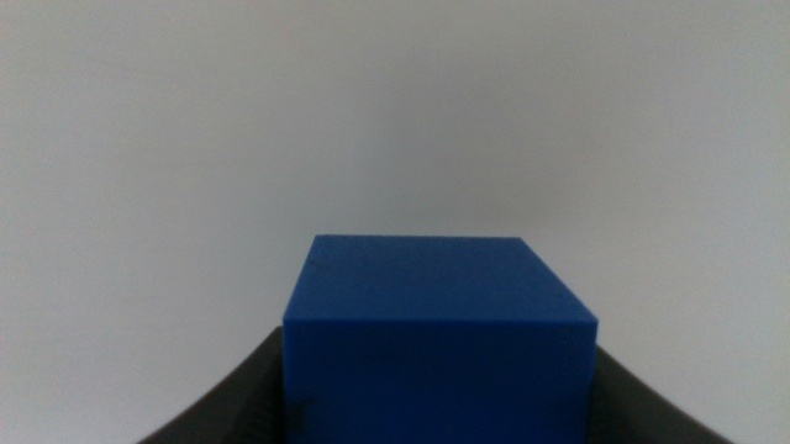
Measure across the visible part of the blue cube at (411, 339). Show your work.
Actual size ~ 5.6 cm
Opposite edges: (283, 339), (595, 339)
Size in the image = 595 - 283 = 312 px
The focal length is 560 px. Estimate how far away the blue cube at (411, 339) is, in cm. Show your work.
Depth = focal length * actual size / size in the image = 560 * 5.6 / 312 = 10.1 cm
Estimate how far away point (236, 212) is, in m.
0.201
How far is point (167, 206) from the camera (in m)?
0.200
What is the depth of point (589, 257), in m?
0.207
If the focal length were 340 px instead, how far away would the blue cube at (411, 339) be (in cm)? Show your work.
Depth = focal length * actual size / size in the image = 340 * 5.6 / 312 = 6.1 cm
